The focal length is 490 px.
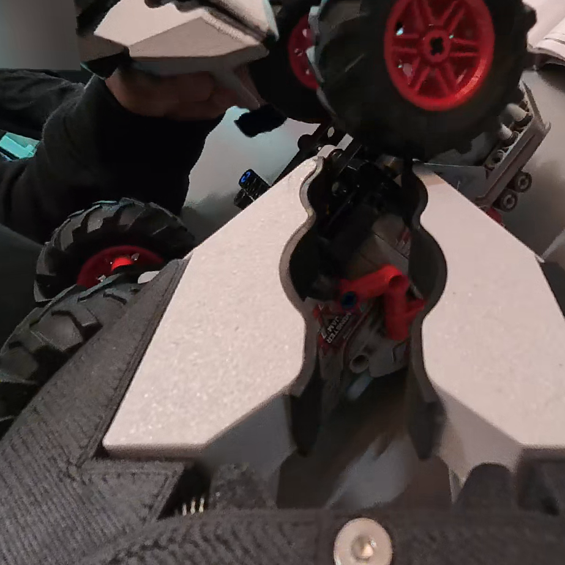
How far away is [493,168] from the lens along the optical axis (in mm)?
142

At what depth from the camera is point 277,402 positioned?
0.073 meters

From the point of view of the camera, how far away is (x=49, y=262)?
187 mm

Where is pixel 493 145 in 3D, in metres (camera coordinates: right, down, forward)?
(0.066, -0.043, 0.141)

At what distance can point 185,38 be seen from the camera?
17.0 centimetres

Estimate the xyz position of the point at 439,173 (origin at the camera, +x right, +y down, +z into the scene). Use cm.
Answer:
(4.8, -3.3, 14.0)

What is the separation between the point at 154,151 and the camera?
0.340m

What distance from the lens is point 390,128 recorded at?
10.9 cm

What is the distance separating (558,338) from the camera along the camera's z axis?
74mm

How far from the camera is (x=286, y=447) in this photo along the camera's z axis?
81 mm

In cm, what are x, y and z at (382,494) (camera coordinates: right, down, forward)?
(3.4, 6.8, 17.1)

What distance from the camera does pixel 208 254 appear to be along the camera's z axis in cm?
9.9
